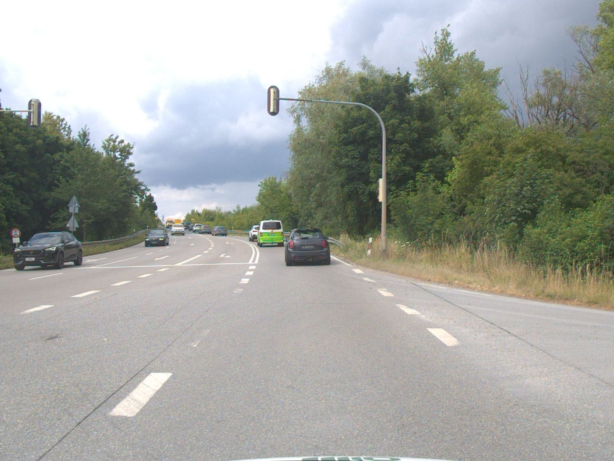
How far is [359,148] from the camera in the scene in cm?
3689

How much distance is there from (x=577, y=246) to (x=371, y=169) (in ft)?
73.8

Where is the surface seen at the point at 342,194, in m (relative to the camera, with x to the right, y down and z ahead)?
(2.29, -2.19, 39.65)

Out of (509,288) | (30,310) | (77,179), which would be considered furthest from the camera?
(77,179)

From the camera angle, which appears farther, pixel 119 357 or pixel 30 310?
pixel 30 310

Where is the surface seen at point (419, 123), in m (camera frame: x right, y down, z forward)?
(6.52, -5.94, 35.80)

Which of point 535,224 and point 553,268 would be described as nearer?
point 553,268

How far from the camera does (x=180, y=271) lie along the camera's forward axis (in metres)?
22.2

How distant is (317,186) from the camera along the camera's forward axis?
46.2 meters

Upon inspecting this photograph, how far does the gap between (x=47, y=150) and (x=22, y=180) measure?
544 centimetres

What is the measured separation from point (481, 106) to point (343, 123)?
816 cm

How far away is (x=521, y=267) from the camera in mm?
17083

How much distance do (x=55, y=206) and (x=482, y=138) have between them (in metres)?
36.8

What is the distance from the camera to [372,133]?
116 feet

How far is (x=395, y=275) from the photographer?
1872 centimetres

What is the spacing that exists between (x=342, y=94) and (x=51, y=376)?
3858cm

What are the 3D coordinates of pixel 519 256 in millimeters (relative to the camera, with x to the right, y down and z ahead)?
(5798, 687, 16845)

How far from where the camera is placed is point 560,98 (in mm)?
43603

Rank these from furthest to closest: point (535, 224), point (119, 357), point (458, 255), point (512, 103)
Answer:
point (512, 103) → point (458, 255) → point (535, 224) → point (119, 357)

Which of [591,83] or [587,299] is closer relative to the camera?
[587,299]

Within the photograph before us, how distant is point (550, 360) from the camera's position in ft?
24.0

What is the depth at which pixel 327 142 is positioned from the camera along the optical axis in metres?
40.3

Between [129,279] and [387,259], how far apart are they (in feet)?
30.5
